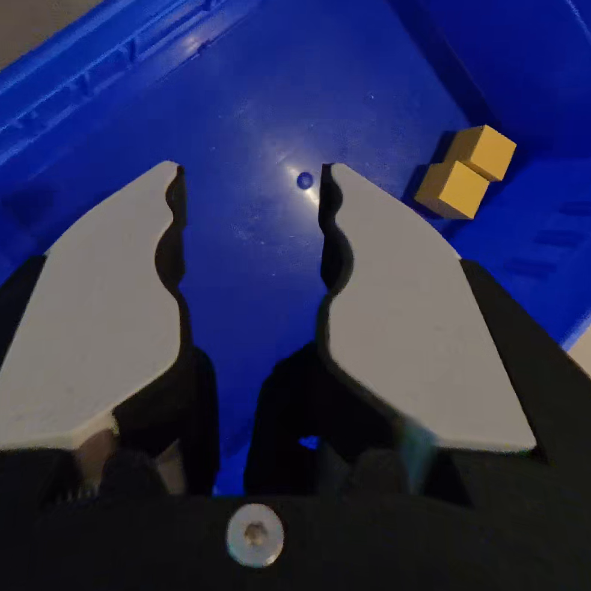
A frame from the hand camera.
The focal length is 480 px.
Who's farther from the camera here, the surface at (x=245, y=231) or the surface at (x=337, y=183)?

surface at (x=245, y=231)

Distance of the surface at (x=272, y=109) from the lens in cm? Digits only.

25.8

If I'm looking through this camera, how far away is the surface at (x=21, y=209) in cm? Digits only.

22.3

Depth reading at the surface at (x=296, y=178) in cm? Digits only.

27.0

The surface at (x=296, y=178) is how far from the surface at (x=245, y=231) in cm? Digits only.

4.3

